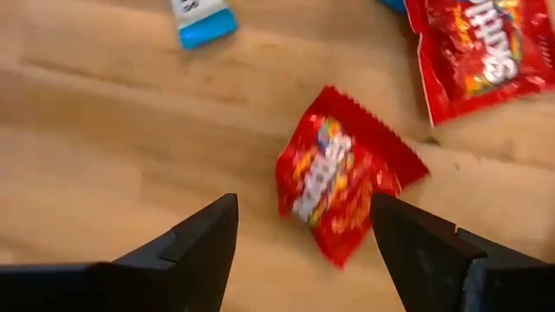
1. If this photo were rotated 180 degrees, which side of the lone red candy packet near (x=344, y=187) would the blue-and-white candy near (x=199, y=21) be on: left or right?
right
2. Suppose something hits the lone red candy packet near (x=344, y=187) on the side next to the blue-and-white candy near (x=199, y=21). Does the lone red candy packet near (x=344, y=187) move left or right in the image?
right
